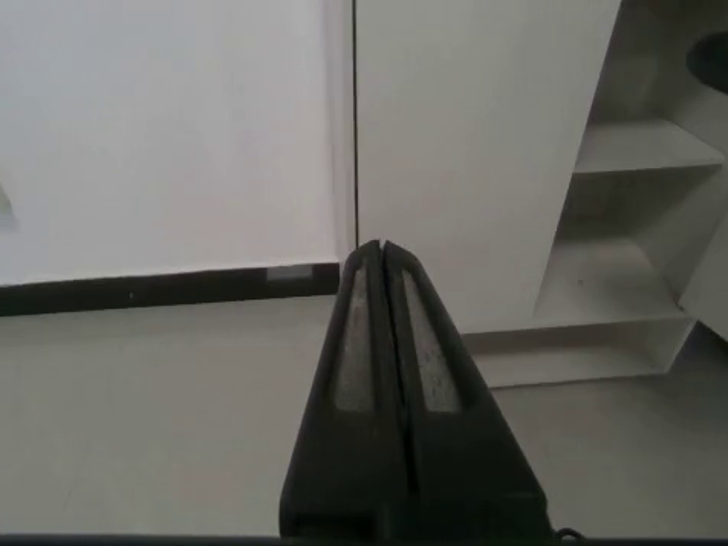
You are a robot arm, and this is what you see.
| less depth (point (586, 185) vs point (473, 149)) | Point (473, 149). |
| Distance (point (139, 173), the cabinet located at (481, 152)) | 43.7 cm. |
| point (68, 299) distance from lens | 70.6 cm. |
